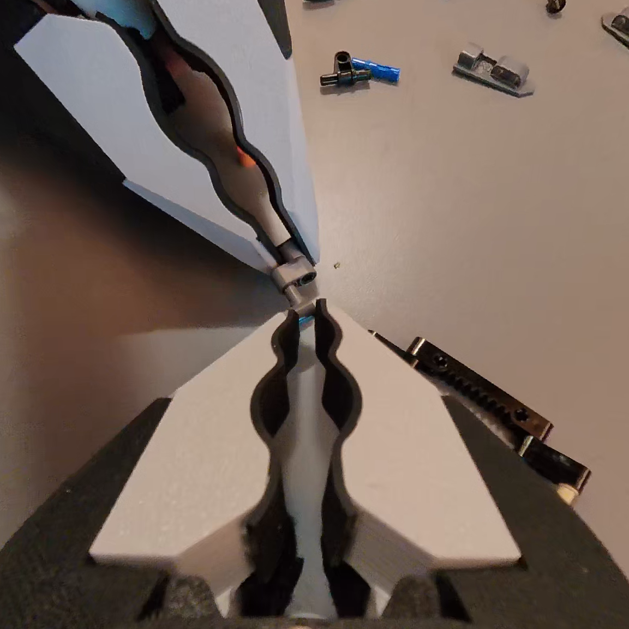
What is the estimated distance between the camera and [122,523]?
64mm

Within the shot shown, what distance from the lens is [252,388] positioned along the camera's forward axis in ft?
0.31

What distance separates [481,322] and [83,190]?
0.18m

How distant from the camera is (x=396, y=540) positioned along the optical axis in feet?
0.21

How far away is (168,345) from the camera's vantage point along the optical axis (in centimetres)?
16.7

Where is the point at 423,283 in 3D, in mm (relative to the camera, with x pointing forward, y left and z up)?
(179, -43, 10)

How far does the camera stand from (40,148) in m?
0.20

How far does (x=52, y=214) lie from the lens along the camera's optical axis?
0.625 feet

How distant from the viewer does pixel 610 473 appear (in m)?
0.15

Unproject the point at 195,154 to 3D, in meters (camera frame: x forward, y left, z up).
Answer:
(0.140, 0.038, 0.048)

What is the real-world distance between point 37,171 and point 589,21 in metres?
0.28

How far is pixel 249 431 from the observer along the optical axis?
0.08 meters

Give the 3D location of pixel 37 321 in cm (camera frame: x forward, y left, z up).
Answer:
(17.0, 10.9, -0.4)

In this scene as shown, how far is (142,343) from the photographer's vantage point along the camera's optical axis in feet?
0.55
